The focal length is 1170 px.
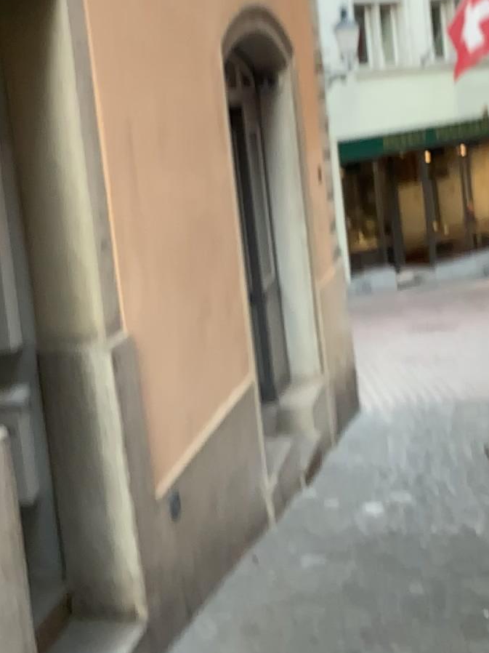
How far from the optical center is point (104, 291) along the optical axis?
4348mm

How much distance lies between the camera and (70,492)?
4.49 m

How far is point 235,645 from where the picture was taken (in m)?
4.60

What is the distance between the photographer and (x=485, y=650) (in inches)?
172

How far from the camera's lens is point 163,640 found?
15.5 feet

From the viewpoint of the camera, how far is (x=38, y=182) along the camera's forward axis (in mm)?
4287
